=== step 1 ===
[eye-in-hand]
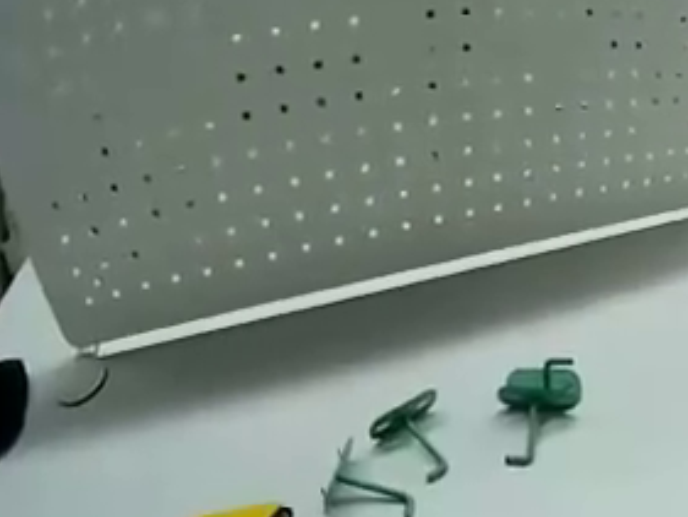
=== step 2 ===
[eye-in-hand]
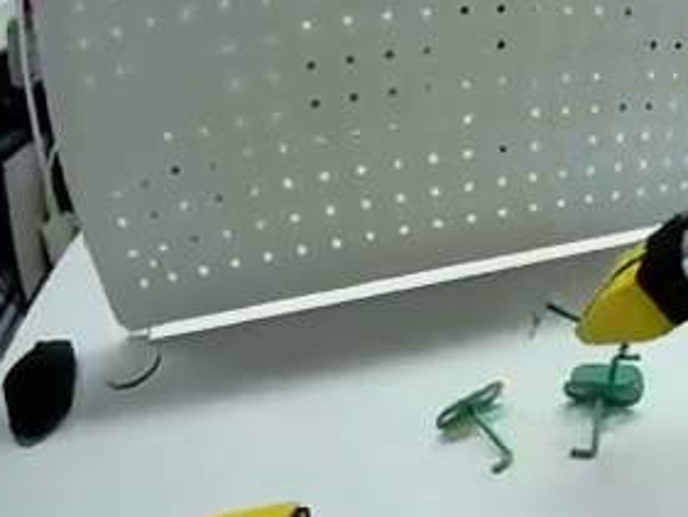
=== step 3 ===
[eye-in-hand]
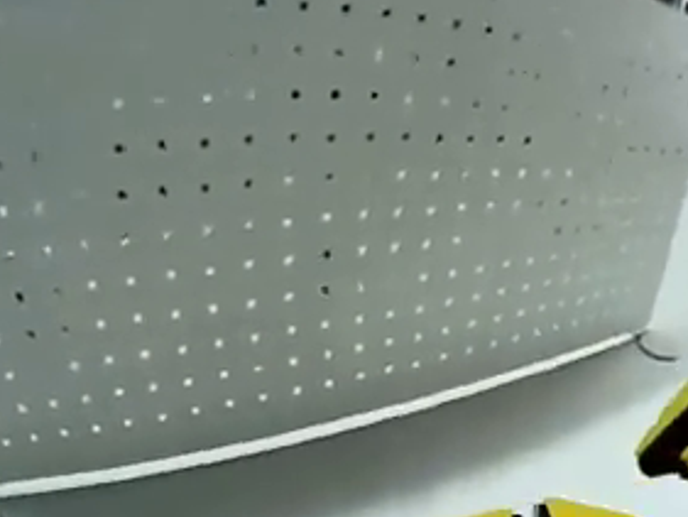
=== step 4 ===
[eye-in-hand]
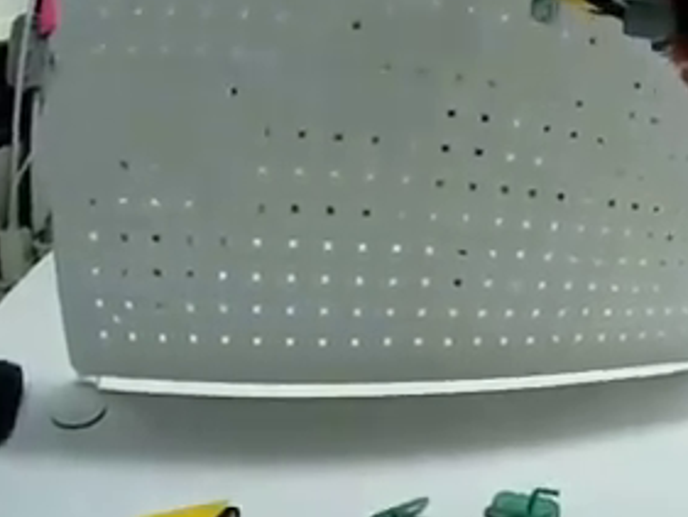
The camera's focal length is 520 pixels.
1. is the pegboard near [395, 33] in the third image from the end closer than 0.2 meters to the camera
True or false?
false
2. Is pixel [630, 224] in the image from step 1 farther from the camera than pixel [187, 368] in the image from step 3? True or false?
true
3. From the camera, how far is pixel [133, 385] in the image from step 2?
~0.362 meters
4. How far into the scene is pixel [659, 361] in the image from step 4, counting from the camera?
~0.460 meters
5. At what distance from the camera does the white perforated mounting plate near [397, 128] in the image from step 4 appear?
~0.356 meters
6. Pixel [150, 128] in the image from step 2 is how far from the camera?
~0.333 meters
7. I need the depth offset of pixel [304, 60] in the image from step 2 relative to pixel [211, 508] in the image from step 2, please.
~0.061 meters
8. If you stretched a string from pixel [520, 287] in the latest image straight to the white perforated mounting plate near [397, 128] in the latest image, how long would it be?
~0.167 meters
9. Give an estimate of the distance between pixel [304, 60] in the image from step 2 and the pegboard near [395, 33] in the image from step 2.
~0.061 meters
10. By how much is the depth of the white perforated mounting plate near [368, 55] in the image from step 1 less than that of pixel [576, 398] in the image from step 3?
0.106 meters
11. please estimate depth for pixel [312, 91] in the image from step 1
~0.336 meters
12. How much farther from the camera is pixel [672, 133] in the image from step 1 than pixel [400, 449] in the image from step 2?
0.120 meters
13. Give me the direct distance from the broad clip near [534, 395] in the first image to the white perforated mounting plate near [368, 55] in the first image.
~0.240 meters
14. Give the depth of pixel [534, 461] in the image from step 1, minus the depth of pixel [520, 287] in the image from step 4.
-0.166 meters
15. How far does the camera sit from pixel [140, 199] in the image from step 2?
~0.355 meters
